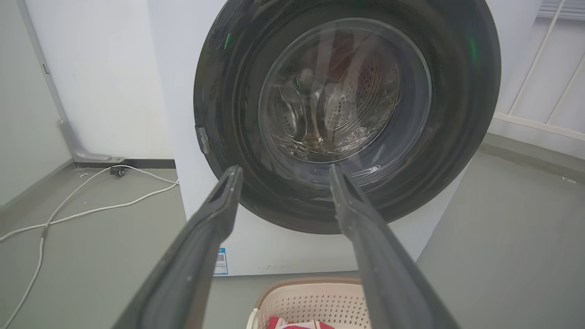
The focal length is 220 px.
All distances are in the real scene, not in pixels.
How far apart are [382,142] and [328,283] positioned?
324 mm

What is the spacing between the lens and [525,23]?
346 mm

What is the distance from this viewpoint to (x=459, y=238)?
2.480ft

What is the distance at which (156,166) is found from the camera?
113.6 cm

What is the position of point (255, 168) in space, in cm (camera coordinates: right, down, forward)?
(-6.9, 2.3, 42.6)

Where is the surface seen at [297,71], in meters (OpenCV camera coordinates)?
(0.010, -0.149, 0.391)

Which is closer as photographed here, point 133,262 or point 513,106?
point 133,262

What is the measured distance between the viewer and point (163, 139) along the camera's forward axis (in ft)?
3.461

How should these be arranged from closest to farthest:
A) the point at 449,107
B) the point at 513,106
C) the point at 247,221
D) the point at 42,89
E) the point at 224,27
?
the point at 224,27, the point at 449,107, the point at 247,221, the point at 42,89, the point at 513,106

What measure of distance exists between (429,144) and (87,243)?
41.23 inches

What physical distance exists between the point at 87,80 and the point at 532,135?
2346 mm

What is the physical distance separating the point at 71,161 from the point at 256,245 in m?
1.094

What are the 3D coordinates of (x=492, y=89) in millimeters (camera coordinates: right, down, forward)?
(322, -108, 348)

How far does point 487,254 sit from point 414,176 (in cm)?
54.5

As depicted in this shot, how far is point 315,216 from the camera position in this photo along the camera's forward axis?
0.475 meters

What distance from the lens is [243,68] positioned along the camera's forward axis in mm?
330

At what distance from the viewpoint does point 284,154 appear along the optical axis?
461 mm

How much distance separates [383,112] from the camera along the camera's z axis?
447 mm

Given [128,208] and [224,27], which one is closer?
[224,27]

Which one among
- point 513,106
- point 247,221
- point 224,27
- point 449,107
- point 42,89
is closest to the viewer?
point 224,27

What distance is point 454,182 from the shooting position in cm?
49.8

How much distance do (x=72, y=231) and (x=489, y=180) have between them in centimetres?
178.5

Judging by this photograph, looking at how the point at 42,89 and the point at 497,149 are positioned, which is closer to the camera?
the point at 42,89
